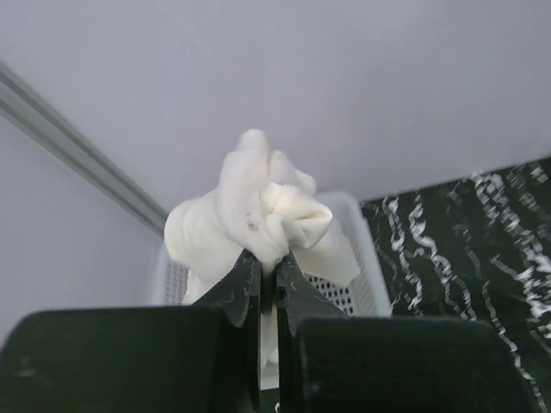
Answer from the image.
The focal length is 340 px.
[request] farther from camera: point 424,93 or the cream t-shirt located at 258,206?
[reply] point 424,93
[request] Find the distance between point 263,215 and the camera.
[reply] 133 mm
[request] How far is point 427,253 from me, looking through this camera?
[reply] 551 mm
[request] Compute the depth of point 33,256 in camera coordinates.
[reply] 347 mm
[request] Tell me whether point 201,247 is closer to the camera than point 390,114. (Y/N)
[reply] Y
[request] distance point 427,253 and the cream t-shirt located at 258,206
[reply] 494 mm
[request] From point 424,93, how far is point 390,114?
[reply] 48 mm
